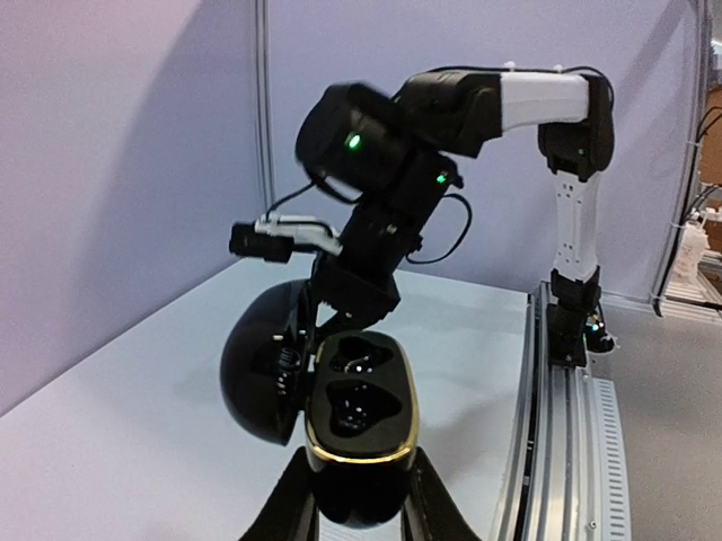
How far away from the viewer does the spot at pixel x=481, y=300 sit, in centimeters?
approx. 77.5 centimeters
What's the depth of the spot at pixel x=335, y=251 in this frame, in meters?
approx. 0.304 meters
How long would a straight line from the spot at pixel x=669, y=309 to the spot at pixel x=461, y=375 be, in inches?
approx. 23.5 inches
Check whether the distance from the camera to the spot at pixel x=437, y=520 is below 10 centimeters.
yes
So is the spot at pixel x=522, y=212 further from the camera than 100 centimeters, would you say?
no
